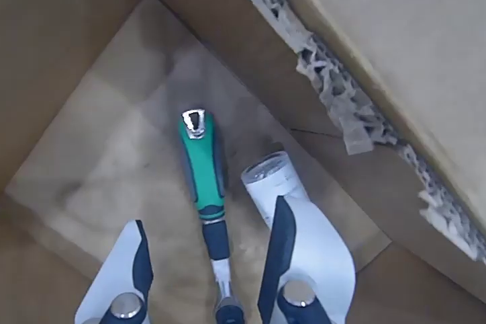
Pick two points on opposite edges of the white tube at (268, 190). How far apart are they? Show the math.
Real size ≈ 3.7 cm
Endpoints: (252, 201), (297, 174)
Size in pixels = √((297 - 252)² + (201 - 174)²) = 52 px
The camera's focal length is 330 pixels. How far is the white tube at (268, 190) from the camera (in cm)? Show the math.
Depth = focal length · real size / size in pixels = 330 · 3.7 / 52 = 23.5 cm
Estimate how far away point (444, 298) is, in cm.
22.4
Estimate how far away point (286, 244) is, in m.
0.099
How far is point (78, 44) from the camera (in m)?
0.198
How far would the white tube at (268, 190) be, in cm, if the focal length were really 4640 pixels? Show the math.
Depth = focal length · real size / size in pixels = 4640 · 3.7 / 52 = 330.2 cm
